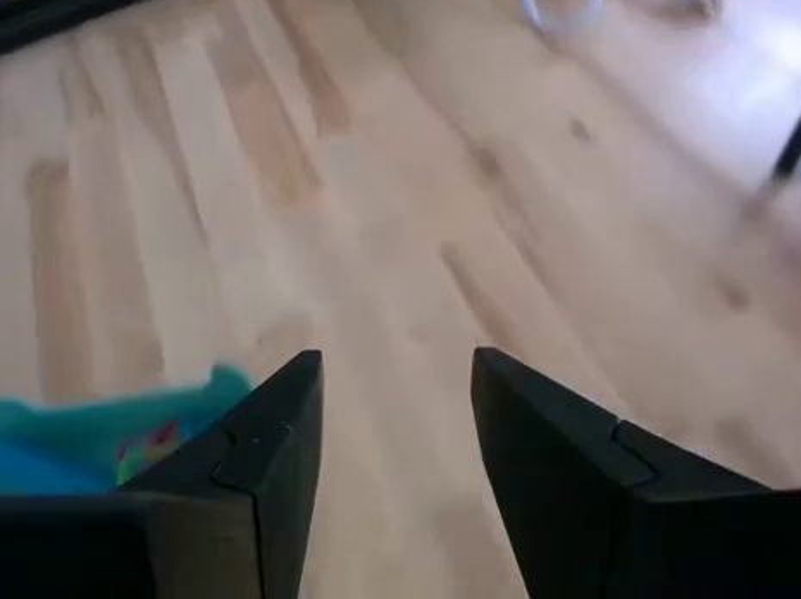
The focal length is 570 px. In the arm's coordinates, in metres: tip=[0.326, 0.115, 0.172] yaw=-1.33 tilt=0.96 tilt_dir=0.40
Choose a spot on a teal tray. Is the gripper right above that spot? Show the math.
Teal tray: at (92, 444)
Spot straight below the gripper: (466, 539)
Offset right in the picture ~ -0.185 m
Offset up in the picture ~ 0.046 m
Picture right, in the arm's axes = (cos(yaw), sin(yaw)) = (cos(-1.33), sin(-1.33)) = (0.238, -0.971)
Picture up, in the arm's axes = (-sin(yaw), cos(yaw)) = (0.971, 0.238)
Move = offset right * picture right + offset up * picture up = -0.185 * (0.238, -0.971) + 0.046 * (0.971, 0.238) = (0.001, 0.191) m
Goal = tip + move = (0.326, 0.115) + (0.001, 0.191) = (0.327, 0.306) m
Distance to move = sqrt(0.001**2 + 0.191**2) = 0.191 m
Lined up (within 0.02 m)? 0.191 >= 0.02, so no
